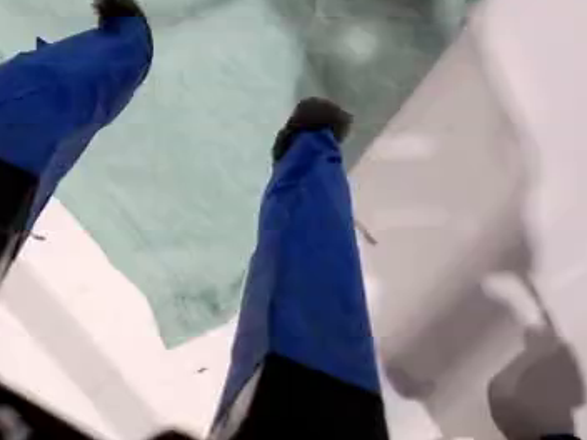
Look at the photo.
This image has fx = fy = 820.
I'm trying to figure out if the spot at pixel 452,64 or the spot at pixel 107,339 is closer to the camera. Which? Tell me briefly.
=> the spot at pixel 452,64
the depth at the spot at pixel 399,134? Tell me briefly.
=> Approximately 28.7 centimetres.
How far off is the spot at pixel 397,74 from the spot at pixel 399,134? Tell me briefly.
=> Around 2.4 centimetres.
Any idea how far the spot at pixel 377,254 is from the spot at pixel 452,64? Tell me briefly.
=> About 8.4 centimetres apart.
Which object, the spot at pixel 397,74 or the spot at pixel 377,254, has more distance to the camera? Answer in a sentence.
=> The more distant is the spot at pixel 377,254.
